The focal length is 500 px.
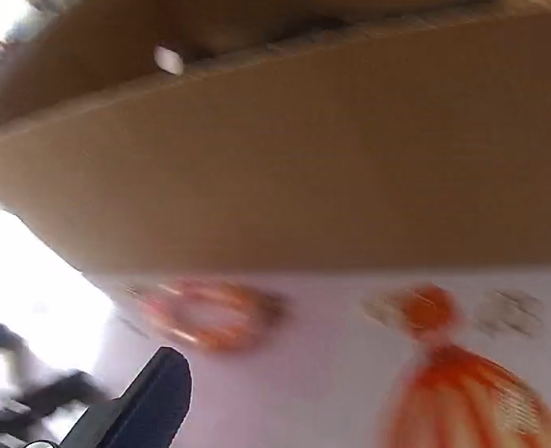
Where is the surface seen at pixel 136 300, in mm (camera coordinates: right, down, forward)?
(-71, 38, 241)

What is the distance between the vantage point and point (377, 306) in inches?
7.10

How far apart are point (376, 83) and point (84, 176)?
0.409ft

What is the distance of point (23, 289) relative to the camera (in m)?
0.295

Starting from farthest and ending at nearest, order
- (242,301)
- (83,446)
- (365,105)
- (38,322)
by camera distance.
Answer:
(38,322) → (242,301) → (365,105) → (83,446)

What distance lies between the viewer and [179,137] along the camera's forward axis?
0.155 metres

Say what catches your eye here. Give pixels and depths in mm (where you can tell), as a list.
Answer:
- box (349, 150): 141 mm
- bracelet (205, 319)

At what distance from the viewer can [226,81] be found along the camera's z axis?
0.428 ft

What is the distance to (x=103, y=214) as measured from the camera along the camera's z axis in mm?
209

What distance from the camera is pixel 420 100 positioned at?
0.119 metres

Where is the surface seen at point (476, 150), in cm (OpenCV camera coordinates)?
(5.5, -2.1, 12.7)

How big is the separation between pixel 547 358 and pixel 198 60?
0.336 metres

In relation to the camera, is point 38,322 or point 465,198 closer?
point 465,198

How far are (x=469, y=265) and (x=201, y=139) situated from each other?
0.105 m

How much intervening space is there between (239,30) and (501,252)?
0.274m

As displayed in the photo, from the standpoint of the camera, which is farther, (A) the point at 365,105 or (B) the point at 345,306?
(B) the point at 345,306

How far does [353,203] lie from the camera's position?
6.30 inches

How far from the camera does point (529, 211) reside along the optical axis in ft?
0.459
